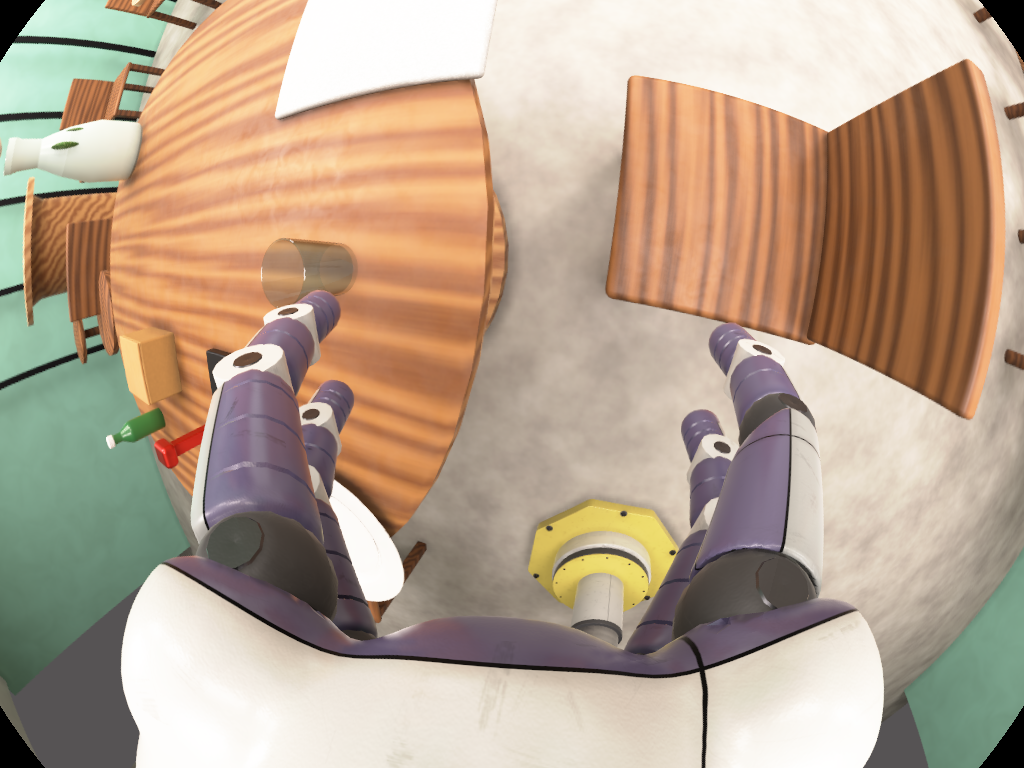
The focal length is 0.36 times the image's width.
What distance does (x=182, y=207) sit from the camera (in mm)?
416

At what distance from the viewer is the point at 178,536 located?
2631 mm

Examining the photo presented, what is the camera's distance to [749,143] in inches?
16.83

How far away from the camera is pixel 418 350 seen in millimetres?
374

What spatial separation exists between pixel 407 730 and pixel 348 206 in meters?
0.431

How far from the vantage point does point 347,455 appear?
44.9 cm

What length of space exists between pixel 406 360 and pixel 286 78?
433 millimetres

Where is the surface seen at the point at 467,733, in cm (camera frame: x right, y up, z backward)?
(-0.4, -3.2, -2.2)

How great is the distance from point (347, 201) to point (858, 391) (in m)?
1.487

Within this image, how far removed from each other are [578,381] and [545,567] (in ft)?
2.513

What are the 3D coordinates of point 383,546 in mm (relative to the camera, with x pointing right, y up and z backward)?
(-185, -234, -467)

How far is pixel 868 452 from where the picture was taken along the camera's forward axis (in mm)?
889

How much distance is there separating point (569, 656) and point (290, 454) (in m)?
0.074

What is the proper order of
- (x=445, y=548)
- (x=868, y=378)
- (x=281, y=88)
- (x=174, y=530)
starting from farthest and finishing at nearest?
(x=174, y=530)
(x=445, y=548)
(x=868, y=378)
(x=281, y=88)

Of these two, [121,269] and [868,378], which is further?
[868,378]

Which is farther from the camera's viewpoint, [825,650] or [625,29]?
[625,29]

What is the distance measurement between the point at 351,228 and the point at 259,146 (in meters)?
0.238

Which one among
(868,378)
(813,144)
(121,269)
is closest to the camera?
(813,144)

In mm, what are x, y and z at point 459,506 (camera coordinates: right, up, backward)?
(-208, -485, -1378)

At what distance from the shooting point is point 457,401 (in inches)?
15.04

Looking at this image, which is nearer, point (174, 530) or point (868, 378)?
point (868, 378)

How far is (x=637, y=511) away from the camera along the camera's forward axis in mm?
1162

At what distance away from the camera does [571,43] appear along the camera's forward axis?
77.2 cm
